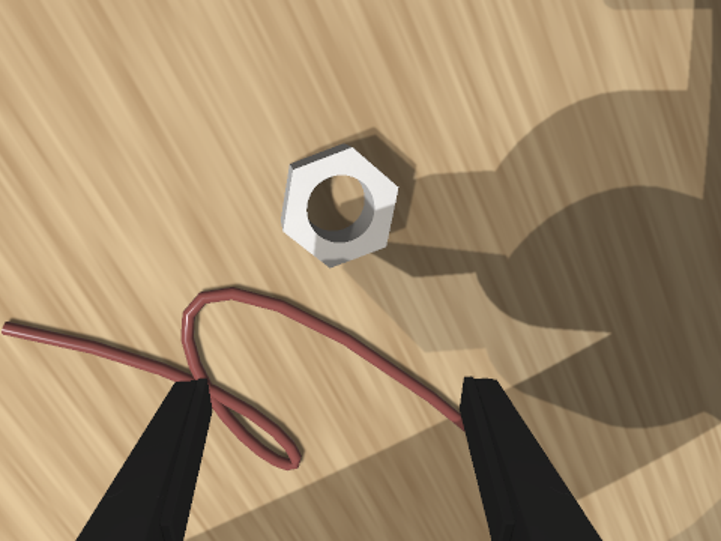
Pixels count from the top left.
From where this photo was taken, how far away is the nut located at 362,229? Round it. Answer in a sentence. I'd say 22 cm.
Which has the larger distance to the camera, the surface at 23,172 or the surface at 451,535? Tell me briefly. The surface at 451,535.
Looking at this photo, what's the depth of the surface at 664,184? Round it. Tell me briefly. About 26 cm from the camera.
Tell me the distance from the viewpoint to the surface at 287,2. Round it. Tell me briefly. Roughly 21 cm from the viewpoint.
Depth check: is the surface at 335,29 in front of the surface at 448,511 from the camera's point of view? Yes.
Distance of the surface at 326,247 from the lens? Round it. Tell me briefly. Depth: 22 cm.
